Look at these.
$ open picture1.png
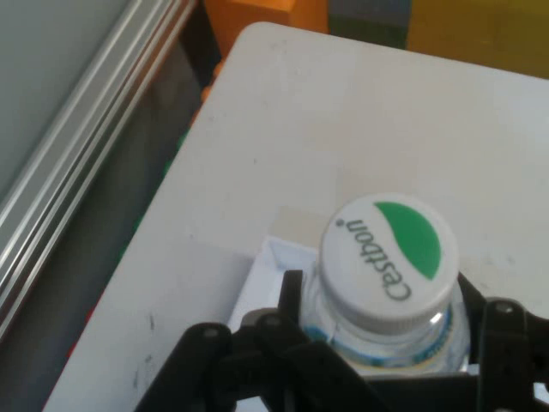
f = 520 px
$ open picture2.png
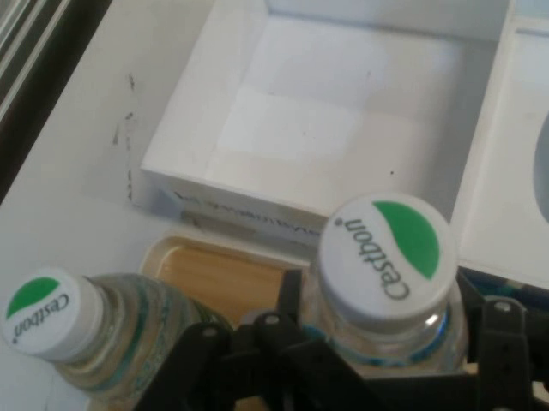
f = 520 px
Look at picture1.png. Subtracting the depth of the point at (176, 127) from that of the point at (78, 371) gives -45 cm.
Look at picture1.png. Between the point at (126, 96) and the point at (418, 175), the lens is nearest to the point at (418, 175).
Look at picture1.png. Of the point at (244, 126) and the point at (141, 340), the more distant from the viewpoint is the point at (244, 126).
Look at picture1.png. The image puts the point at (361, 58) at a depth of 62 cm.
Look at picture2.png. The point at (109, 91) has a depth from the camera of 47 cm.
